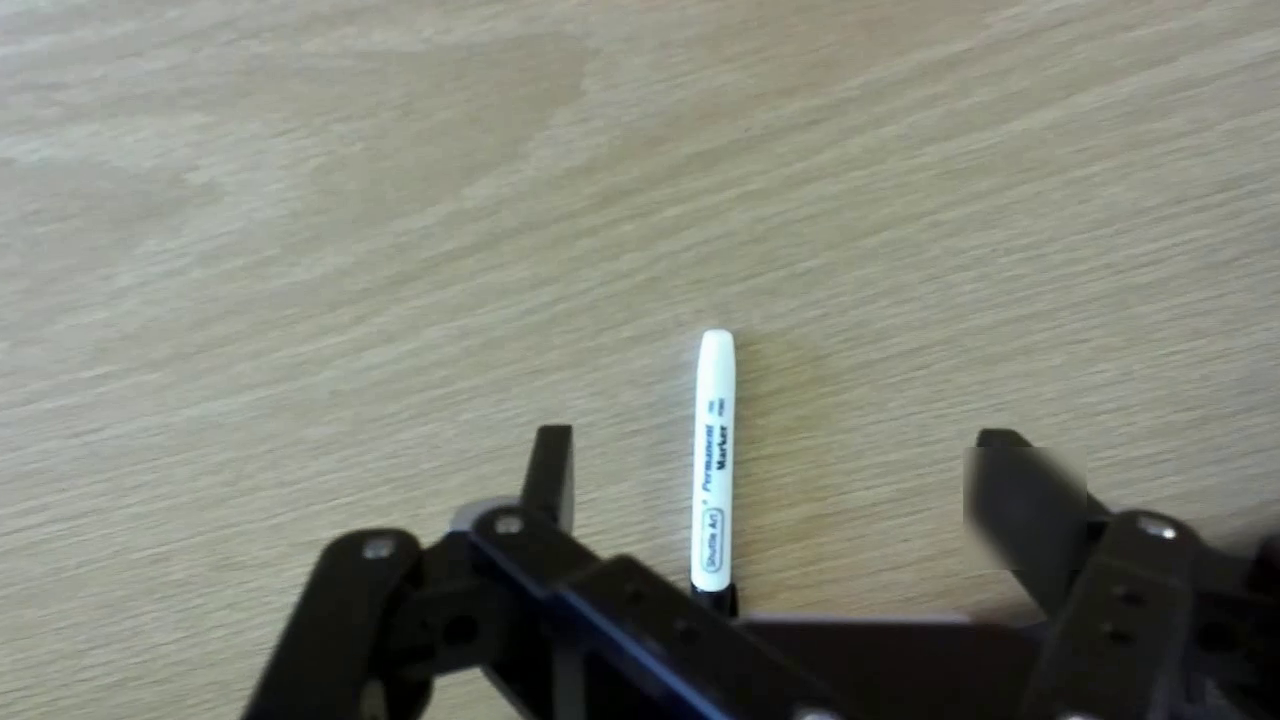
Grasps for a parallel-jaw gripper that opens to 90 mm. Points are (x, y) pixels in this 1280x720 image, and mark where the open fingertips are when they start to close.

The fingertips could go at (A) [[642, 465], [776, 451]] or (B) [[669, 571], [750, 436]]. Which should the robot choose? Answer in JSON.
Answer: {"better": "A", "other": "slips"}

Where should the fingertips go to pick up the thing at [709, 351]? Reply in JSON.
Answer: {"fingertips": [[657, 482], [761, 472]]}

